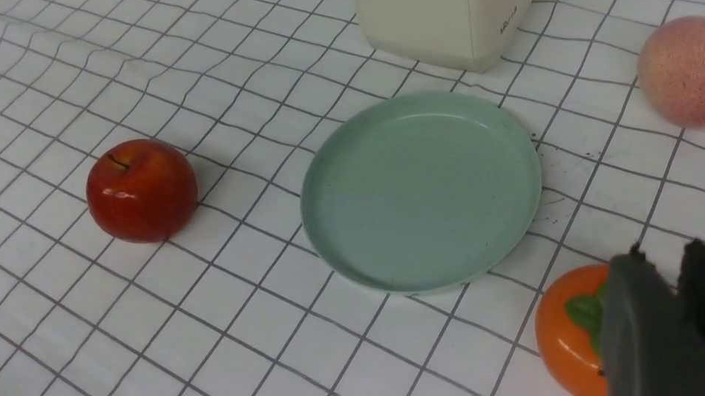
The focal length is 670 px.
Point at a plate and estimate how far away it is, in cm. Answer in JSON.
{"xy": [422, 187], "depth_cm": 53.2}
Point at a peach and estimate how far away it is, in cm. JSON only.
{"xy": [692, 59], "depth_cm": 46.9}
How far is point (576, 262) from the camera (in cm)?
46.7
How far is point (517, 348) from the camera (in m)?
0.437
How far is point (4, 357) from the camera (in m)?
0.515
